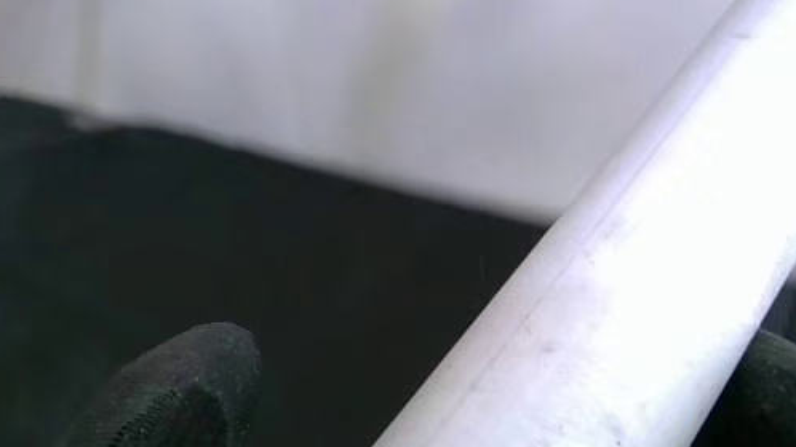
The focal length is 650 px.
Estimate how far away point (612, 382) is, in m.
0.075
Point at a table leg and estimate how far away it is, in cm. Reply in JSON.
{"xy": [574, 328], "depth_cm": 7.9}
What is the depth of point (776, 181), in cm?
8.9
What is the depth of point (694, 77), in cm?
10.3
